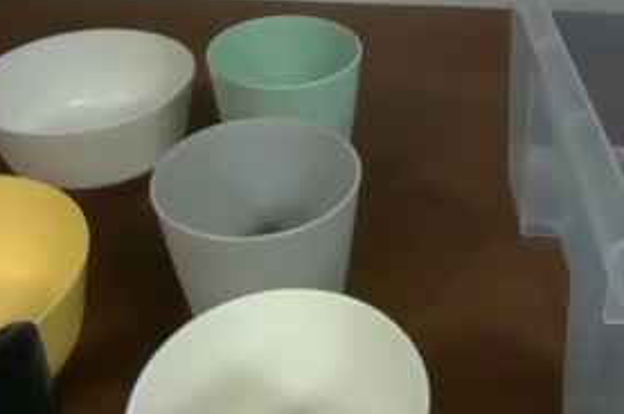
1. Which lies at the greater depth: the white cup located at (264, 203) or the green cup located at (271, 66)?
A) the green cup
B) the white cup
A)
